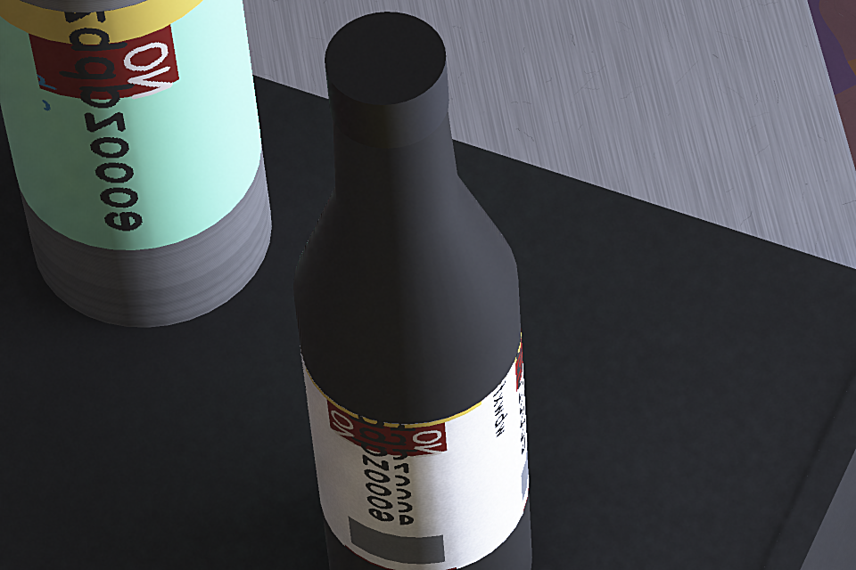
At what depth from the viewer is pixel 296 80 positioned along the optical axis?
1.917m

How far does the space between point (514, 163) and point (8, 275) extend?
0.540 ft

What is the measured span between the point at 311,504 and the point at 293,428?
28 millimetres

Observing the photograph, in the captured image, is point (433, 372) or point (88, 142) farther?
point (88, 142)

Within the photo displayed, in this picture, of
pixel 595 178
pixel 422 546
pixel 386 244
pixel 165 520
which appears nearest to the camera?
pixel 386 244

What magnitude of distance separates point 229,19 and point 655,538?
0.198 m

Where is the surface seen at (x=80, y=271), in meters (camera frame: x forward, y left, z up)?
(1.145, 0.106, 0.004)

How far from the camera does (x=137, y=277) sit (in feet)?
3.741

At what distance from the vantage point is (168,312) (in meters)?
1.156

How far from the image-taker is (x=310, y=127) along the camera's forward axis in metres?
1.206

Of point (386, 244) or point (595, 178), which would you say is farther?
point (595, 178)

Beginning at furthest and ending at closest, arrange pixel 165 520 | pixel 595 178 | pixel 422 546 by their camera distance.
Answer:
pixel 595 178
pixel 165 520
pixel 422 546

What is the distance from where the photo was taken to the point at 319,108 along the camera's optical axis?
47.65 inches

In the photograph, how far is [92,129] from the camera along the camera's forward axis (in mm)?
1083

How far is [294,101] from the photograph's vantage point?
121.2cm

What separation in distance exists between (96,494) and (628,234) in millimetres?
187

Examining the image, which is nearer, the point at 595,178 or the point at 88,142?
the point at 88,142

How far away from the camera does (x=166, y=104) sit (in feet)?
3.542

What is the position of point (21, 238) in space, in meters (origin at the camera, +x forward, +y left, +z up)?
(1.185, 0.129, 0.015)

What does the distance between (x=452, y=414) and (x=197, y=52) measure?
0.146 metres

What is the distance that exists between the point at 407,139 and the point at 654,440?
0.232m

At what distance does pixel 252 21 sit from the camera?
6.372 feet

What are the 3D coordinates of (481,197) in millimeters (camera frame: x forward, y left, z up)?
(1185, -17, 28)
